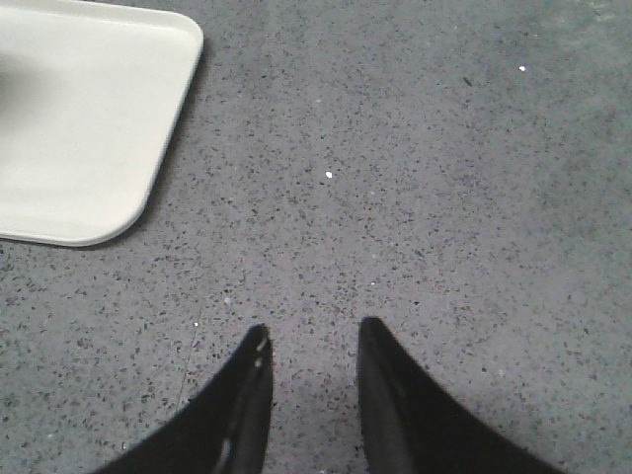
Can you tell me which is farther away, the spot at pixel [204, 316] or the spot at pixel [344, 86]?
spot at pixel [344, 86]

distance camera the spot at pixel [323, 112]
I need it in centimetres. Just the number.
36

Okay, how far behind the spot at pixel [618, 386] does the spot at pixel [589, 59] sit? I need it in centimetres. Just the number.
17

